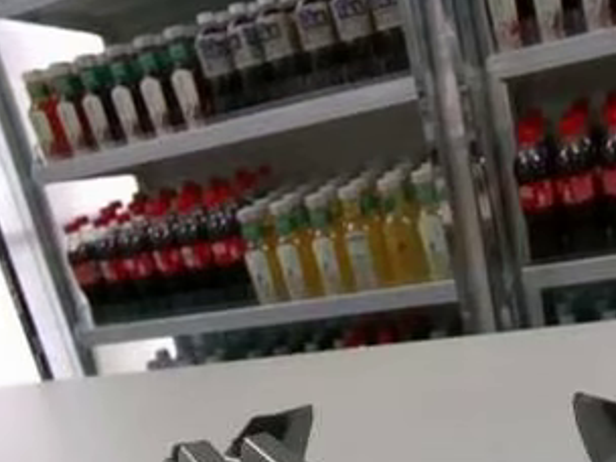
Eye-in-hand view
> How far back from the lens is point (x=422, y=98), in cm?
109.2
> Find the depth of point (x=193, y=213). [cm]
140.6
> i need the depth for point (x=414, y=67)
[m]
1.084
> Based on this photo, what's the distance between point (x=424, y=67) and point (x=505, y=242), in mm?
323
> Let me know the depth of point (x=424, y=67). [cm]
107.4
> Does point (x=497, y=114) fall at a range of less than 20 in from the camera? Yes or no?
no
